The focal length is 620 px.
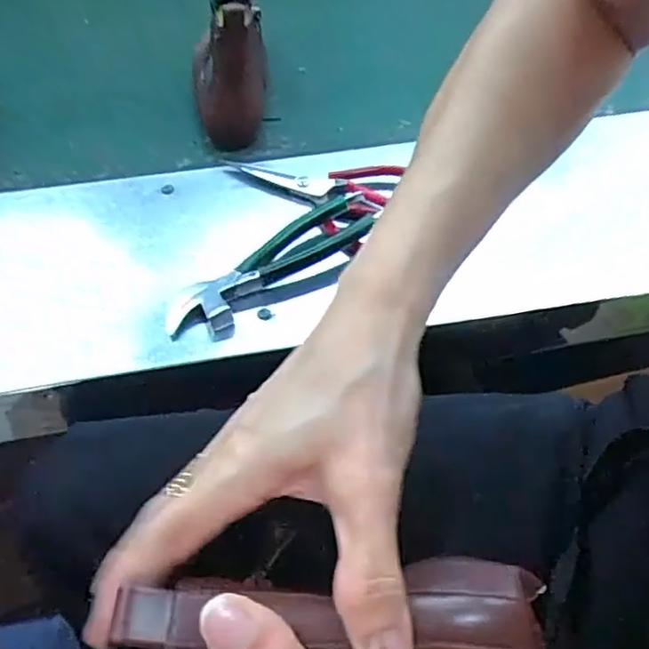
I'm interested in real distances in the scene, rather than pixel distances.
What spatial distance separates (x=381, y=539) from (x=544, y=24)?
0.760 feet

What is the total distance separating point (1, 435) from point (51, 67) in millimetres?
499

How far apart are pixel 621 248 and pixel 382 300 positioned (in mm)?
594

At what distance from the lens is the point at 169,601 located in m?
0.217

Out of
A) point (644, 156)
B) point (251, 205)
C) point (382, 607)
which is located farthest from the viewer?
point (644, 156)

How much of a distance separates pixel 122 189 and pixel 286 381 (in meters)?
0.400

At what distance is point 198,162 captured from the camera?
2.120ft

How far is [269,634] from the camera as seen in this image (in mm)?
201

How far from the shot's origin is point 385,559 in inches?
7.84

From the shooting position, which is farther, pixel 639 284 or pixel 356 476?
pixel 639 284

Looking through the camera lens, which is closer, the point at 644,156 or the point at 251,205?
the point at 251,205

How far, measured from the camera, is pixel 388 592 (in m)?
0.197

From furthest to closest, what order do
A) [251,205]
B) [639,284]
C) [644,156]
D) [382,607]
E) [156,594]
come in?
[639,284]
[644,156]
[251,205]
[156,594]
[382,607]

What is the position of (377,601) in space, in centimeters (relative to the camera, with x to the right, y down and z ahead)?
(1.7, 8.8, 19.7)

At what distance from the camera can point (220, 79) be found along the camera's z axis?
65.4cm

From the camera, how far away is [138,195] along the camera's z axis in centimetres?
56.3

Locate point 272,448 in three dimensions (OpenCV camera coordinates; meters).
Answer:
(-0.018, 0.043, 0.214)

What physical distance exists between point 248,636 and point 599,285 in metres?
0.661

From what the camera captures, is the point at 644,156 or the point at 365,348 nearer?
the point at 365,348

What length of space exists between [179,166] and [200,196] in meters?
0.110

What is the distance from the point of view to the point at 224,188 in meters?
0.563

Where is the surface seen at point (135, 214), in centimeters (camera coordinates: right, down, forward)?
(-17.3, -10.1, 56.7)

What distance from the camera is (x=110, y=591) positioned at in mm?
225
